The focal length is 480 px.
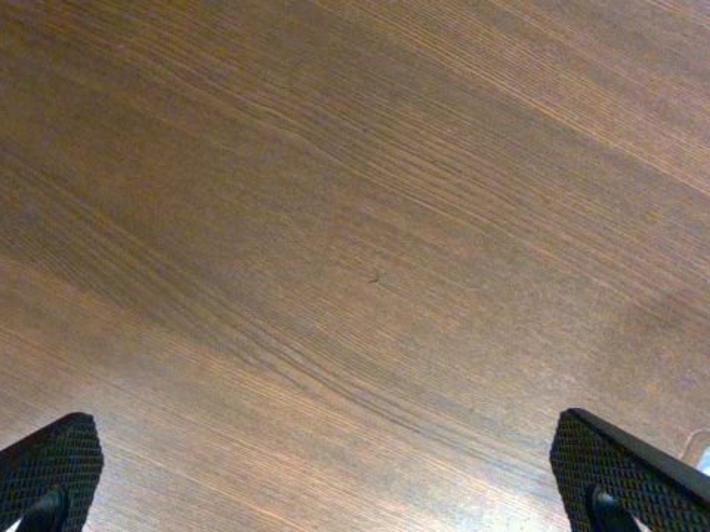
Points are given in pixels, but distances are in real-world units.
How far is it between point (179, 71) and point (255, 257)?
0.154 meters

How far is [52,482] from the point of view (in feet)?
0.251

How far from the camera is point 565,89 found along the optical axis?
38.2cm

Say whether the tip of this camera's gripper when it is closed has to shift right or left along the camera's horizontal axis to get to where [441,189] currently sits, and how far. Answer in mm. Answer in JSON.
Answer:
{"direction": "right", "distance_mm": 72}

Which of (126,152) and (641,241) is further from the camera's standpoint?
(641,241)

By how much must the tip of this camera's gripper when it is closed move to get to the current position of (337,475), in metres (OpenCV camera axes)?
(-0.008, 0.129, 0.276)

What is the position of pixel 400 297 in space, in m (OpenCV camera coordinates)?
(0.034, 0.025, 0.374)

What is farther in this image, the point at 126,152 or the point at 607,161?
the point at 607,161

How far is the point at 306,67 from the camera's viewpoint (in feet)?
1.206

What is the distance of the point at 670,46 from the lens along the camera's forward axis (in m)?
0.388

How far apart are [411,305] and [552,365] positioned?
12.1 cm

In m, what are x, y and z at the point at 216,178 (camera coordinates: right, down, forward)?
(-0.106, -0.067, 0.363)

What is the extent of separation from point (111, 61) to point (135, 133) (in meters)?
0.059

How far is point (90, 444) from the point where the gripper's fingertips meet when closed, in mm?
46

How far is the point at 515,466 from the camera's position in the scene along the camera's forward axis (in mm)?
382

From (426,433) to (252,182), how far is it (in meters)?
0.237

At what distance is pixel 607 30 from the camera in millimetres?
384

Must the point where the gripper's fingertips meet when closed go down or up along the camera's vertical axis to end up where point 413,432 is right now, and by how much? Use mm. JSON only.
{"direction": "down", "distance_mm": 95}

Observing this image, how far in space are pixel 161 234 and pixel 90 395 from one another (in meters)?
0.135

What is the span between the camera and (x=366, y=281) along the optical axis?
372 mm

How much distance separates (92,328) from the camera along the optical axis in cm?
35.6

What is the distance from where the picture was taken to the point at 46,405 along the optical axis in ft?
1.161

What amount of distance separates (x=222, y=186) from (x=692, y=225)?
1.216 ft

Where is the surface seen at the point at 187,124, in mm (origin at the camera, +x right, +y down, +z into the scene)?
(-129, -108, 361)

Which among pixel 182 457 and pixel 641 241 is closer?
pixel 182 457
